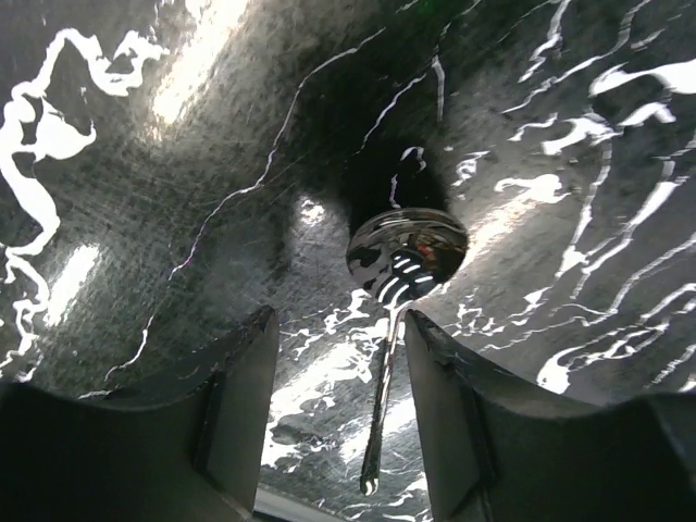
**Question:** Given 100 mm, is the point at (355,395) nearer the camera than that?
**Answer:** no

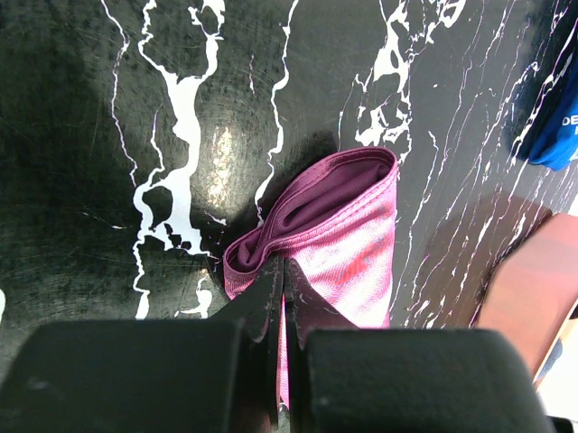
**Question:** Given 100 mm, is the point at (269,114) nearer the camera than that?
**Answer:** no

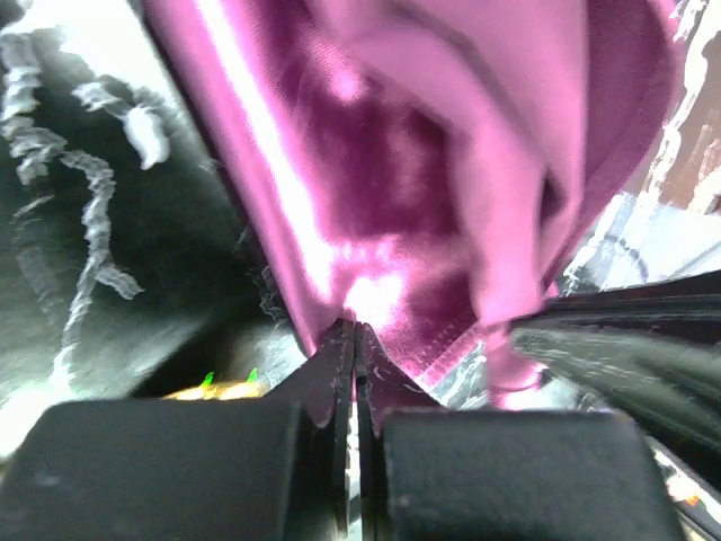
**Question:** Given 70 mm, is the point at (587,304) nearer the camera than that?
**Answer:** no

